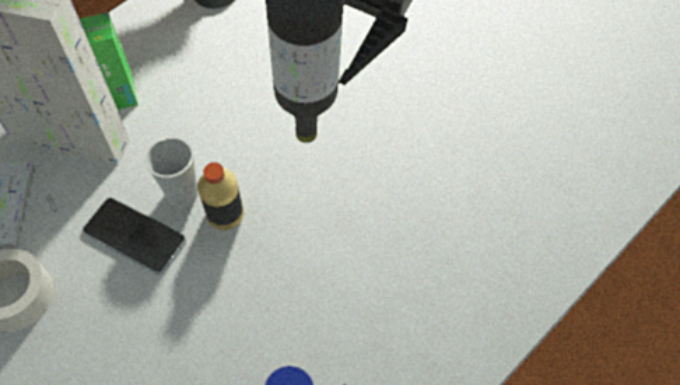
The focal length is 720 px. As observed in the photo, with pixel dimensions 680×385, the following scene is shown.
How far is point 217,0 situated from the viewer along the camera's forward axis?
132.5cm

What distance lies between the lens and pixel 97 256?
3.528 ft

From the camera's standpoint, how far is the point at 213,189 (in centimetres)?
102.0

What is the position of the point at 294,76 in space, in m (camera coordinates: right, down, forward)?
(-0.048, -0.120, 0.745)

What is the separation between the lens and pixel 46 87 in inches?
40.07

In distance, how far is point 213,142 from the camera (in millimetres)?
1187

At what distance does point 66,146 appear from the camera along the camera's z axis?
1.154 m

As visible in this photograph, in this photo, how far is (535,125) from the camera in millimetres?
1204

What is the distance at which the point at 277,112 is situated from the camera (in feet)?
3.998

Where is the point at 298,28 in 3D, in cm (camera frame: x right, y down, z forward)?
(-3.9, -15.1, 66.6)

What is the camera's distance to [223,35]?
1.311 m

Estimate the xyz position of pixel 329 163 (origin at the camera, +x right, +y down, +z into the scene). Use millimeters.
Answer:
(-18, -47, 1165)
